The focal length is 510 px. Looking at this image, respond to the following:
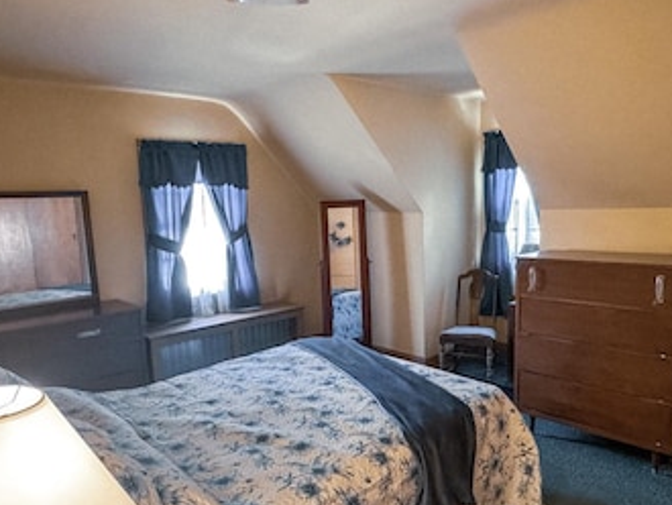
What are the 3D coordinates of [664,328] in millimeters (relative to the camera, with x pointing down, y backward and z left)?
(406, -2589, -1721)

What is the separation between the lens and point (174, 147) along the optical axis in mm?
4083

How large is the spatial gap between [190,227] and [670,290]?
3396 mm

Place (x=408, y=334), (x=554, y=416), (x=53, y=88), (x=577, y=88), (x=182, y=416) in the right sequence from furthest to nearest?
(x=408, y=334)
(x=53, y=88)
(x=554, y=416)
(x=577, y=88)
(x=182, y=416)

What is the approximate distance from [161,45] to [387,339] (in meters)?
3.16

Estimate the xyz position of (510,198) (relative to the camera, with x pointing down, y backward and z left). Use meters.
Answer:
(-0.46, -4.49, -1.55)

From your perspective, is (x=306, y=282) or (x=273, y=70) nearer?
(x=273, y=70)

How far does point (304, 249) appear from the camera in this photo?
16.7ft

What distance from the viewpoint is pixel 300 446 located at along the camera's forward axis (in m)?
1.89

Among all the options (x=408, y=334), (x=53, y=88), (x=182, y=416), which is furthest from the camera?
(x=408, y=334)

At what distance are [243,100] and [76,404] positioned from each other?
2985 millimetres

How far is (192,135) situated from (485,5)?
8.91ft

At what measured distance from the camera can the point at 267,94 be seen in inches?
158

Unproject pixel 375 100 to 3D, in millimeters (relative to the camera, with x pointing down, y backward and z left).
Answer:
(-1105, -3784, -300)

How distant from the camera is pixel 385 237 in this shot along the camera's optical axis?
4.71 m

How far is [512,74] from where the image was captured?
8.85 ft

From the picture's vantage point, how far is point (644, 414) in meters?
2.68

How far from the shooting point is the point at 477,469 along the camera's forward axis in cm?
220

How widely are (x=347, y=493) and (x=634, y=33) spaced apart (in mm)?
2255

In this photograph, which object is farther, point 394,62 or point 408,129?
point 408,129

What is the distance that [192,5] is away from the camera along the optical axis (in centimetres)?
230

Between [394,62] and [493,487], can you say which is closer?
[493,487]

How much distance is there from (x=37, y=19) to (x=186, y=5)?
0.74 metres
